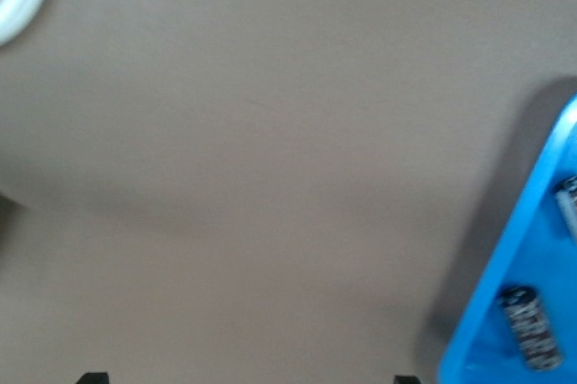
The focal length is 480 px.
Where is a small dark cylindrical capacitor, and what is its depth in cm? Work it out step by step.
Position in the image: (520, 304)
Endpoints: (513, 287), (550, 369)
Span in pixels = √((550 - 513)² + (369 - 287)²) = 90 px
Physical span ≈ 6.7 cm
Depth = focal length × physical span / span in pixels = 480 × 6.7 / 90 = 35.7 cm
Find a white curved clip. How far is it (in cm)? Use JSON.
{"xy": [20, 0], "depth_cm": 32.5}
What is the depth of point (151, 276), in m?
0.392
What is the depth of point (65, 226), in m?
0.385
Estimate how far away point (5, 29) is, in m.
0.335
